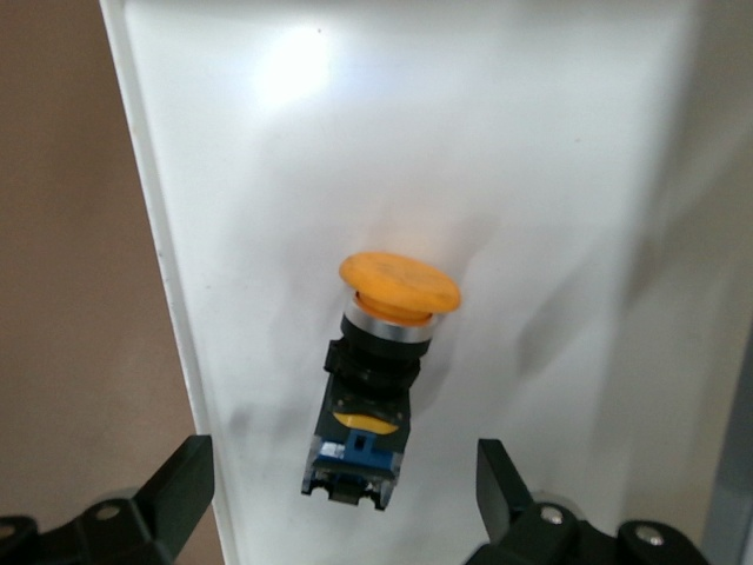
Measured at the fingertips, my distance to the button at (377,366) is 38 mm.
